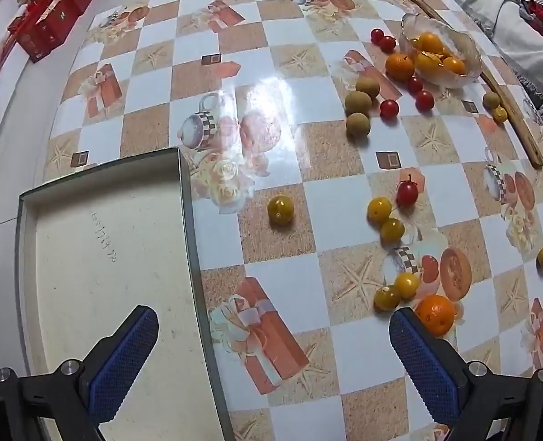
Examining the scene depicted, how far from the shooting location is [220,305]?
0.231 metres

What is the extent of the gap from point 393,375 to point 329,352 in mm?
68

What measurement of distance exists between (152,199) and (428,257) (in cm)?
27.2

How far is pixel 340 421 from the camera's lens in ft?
0.650

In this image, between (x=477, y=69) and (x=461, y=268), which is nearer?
(x=461, y=268)

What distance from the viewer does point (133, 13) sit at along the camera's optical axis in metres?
0.353

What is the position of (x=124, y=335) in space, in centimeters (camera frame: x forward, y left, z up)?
(8.1, 5.1, -3.9)

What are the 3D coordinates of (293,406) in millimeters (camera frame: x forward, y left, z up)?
(205, -19, -162)

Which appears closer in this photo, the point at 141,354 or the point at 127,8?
the point at 141,354

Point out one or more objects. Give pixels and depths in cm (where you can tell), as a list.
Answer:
- glass bowl (466, 48)
- long wooden spatula (513, 109)
- red tomato (406, 192): 23.7 cm
- shallow white tray (106, 262): 23.4 cm

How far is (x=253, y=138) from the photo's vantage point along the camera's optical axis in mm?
272

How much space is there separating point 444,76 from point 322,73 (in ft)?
0.503

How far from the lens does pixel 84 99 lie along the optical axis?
29.6 centimetres

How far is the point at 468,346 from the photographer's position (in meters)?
0.209

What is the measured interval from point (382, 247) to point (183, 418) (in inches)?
9.54

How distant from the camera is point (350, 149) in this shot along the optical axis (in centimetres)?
26.6

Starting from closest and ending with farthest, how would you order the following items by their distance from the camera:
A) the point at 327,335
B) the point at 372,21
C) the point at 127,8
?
the point at 327,335, the point at 372,21, the point at 127,8

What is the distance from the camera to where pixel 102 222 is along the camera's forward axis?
0.245m
